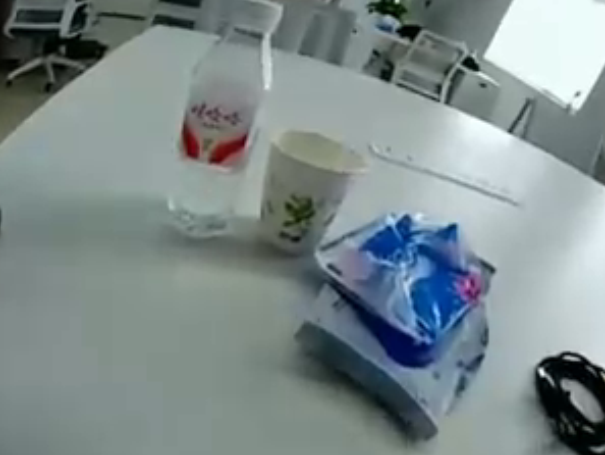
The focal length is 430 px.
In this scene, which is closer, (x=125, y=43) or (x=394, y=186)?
(x=394, y=186)

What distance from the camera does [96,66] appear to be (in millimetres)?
601

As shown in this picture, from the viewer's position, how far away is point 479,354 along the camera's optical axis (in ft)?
0.969

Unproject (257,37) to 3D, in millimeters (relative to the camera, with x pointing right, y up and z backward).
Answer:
(-31, 122, -256)

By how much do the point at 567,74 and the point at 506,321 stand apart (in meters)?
3.773

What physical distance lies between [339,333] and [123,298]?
0.450 feet

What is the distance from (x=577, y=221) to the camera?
2.441ft

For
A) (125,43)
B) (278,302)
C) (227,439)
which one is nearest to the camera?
(227,439)

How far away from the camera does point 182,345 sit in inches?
9.19

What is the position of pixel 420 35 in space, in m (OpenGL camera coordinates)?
(0.861, 1.543, -3.072)

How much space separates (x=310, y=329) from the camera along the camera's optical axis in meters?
0.239

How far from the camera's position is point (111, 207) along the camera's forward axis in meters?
0.320

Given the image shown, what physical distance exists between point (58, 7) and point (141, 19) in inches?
99.41

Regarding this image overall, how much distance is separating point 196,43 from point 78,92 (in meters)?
0.449

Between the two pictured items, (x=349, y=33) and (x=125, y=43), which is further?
(x=349, y=33)

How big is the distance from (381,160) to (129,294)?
0.418 meters

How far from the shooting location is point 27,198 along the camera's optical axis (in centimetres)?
29.9

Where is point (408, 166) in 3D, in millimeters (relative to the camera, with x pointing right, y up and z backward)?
(148, 90, -601)

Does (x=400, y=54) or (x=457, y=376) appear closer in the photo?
(x=457, y=376)

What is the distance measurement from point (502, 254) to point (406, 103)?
604 millimetres

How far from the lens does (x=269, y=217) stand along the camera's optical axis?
1.060 feet

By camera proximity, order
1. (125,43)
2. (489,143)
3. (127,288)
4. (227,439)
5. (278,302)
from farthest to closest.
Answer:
(489,143)
(125,43)
(278,302)
(127,288)
(227,439)

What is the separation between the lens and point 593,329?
1.325ft
